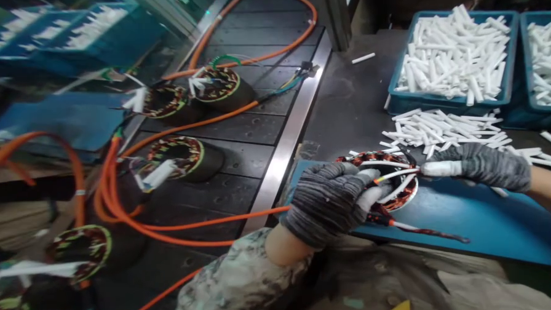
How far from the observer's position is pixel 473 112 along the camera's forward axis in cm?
24.8

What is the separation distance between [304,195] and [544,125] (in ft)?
1.557

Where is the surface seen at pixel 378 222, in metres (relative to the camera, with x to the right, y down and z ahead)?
(0.111, 0.102, 0.192)

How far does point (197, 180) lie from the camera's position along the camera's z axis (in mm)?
536

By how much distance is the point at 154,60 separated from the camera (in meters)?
0.806

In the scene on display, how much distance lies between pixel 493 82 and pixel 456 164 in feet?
0.771

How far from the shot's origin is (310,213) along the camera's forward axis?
0.651 feet

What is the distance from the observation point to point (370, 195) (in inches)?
8.02

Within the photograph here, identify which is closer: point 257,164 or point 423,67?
point 423,67

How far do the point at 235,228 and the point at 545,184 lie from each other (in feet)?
1.677

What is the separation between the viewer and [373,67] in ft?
1.440

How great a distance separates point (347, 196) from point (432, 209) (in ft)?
0.739

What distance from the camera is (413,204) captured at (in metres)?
0.287

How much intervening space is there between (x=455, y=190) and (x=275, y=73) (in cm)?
57.7

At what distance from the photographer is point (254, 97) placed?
55.2 cm

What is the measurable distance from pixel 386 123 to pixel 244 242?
0.364 meters

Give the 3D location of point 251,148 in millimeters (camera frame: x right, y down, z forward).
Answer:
(-51, -21, 508)

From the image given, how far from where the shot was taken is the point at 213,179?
0.521 metres

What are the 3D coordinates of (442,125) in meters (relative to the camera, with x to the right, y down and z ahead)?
(0.293, -0.073, 0.274)
